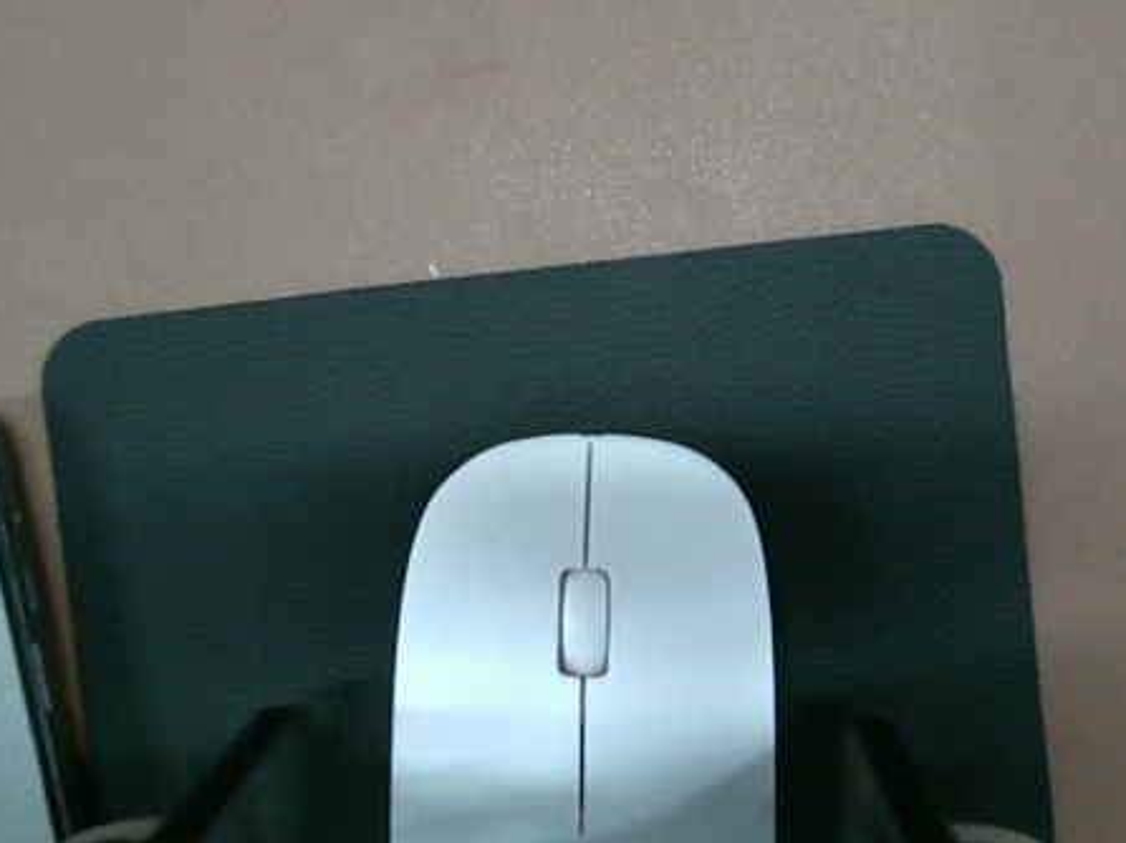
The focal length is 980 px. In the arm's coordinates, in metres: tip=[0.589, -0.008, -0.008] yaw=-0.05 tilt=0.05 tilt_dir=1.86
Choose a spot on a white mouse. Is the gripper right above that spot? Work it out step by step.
White mouse: pixel (584, 733)
Spot straight below the gripper: (577, 741)
Offset right in the image ≈ 0.002 m
Offset up in the image ≈ 0.011 m
Image right, in the arm's axes = (cos(yaw), sin(yaw)) = (cos(-0.05), sin(-0.05)) = (0.999, -0.050)
Image up, in the arm's axes = (-sin(yaw), cos(yaw)) = (0.050, 0.999)
Move = offset right × image right + offset up × image up = 0.002 × (0.999, -0.050) + 0.011 × (0.050, 0.999) = (0.003, 0.011) m
Target = tip + move = (0.589, -0.008) + (0.003, 0.011) = (0.592, 0.003) m
Distance to move = √(0.003² + 0.011²) = 0.011 m
Lined up (within 0.02 m)? 0.011 < 0.02, so yes
